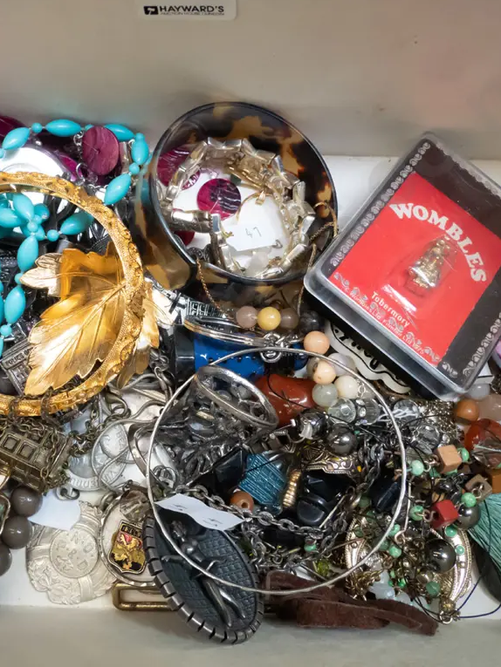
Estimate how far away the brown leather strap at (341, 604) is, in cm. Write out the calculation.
Endpoints: (264, 584), (437, 629)
Physical size: about 5.5 cm
Size in the image = sqrt((437 - 264)^2 + (629 - 584)^2) = 179 px
Focal length: about 770 px
Depth = focal length * physical size / size in the image = 770 * 5.5 / 179 = 23.7 cm
